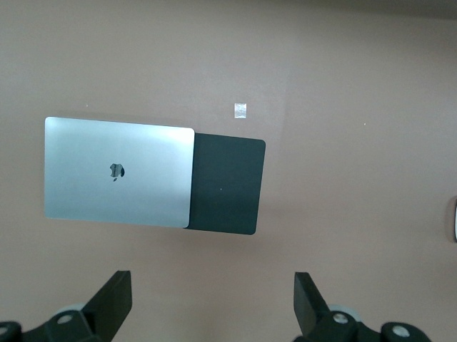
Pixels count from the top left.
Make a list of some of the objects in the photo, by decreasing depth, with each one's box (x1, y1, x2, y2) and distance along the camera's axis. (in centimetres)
- black mouse pad: [186, 133, 266, 234]; 58.9 cm
- small silver sticker: [234, 103, 246, 118]; 57.5 cm
- silver laptop: [44, 117, 194, 227]; 57.5 cm

